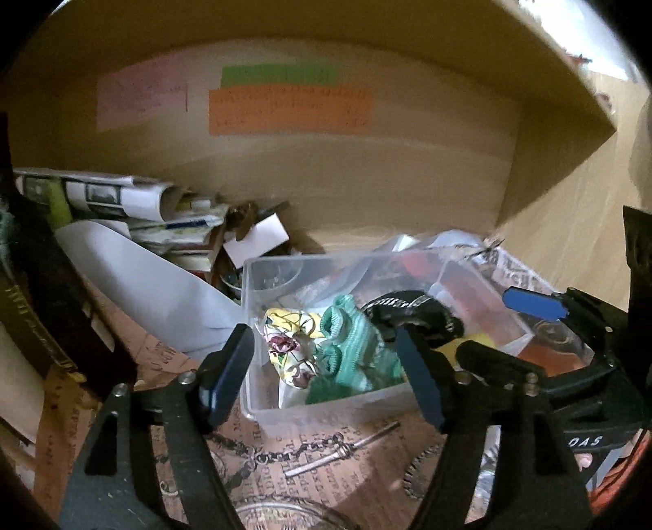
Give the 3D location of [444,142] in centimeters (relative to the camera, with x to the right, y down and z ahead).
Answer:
(18.3, -18.5, 32.1)

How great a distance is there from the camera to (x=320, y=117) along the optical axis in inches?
10.80

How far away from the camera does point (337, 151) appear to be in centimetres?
30.5

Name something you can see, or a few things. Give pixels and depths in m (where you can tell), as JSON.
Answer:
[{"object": "floral rag", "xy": [287, 347], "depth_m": 0.177}, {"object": "clear plastic bin", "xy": [326, 401]}, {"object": "green knitted cloth", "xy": [354, 350], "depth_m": 0.157}]

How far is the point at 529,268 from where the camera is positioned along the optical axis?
34.9cm

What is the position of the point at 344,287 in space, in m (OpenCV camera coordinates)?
(0.024, 0.030, 0.310)

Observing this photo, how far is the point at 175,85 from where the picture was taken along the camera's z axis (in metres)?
0.204

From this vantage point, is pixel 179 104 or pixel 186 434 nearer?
pixel 186 434

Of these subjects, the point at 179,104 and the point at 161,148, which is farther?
the point at 161,148

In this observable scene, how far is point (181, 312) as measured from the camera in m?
0.206

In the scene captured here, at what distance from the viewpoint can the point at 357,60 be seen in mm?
235

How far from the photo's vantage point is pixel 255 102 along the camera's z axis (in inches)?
9.72

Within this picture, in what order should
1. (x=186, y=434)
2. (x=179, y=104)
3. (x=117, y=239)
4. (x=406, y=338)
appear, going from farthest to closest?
(x=179, y=104), (x=117, y=239), (x=406, y=338), (x=186, y=434)

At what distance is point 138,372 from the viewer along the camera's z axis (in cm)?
18.9

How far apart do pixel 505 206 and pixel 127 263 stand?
59.2 centimetres

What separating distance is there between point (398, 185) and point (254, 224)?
0.713 ft

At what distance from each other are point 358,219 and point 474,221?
0.245m

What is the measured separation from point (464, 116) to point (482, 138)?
0.057 m
